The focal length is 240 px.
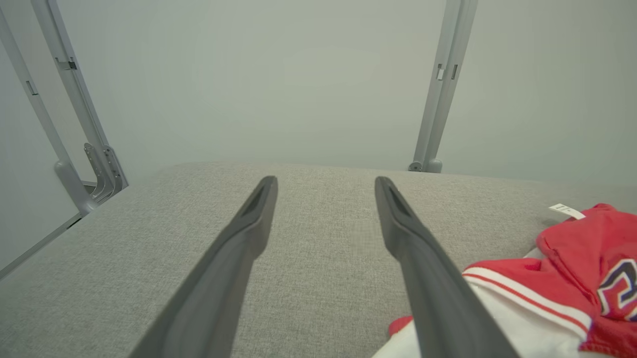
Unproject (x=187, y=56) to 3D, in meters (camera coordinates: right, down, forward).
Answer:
(-0.338, -0.301, 0.622)

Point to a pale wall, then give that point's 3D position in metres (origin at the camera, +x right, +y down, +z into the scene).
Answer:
(298,75), at (-0.048, -0.246, 0.618)

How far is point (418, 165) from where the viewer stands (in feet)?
2.311

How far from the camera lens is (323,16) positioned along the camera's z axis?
54.9 cm

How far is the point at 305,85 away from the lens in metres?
0.629

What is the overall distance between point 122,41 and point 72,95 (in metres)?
0.245

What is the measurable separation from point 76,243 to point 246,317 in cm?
22.8

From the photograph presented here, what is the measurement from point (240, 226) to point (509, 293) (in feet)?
0.563

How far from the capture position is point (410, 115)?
0.637 metres

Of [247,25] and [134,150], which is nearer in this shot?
[247,25]

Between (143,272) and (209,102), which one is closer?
(143,272)

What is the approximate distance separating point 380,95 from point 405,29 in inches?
6.07

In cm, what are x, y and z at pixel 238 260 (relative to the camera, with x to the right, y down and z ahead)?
(-2.3, 2.6, 7.0)

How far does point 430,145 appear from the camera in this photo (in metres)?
0.683

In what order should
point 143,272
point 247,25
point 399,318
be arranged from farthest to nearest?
point 247,25, point 143,272, point 399,318

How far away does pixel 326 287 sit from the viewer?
0.673 ft

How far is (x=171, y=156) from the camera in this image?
30.74 inches

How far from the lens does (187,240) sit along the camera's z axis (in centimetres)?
25.4
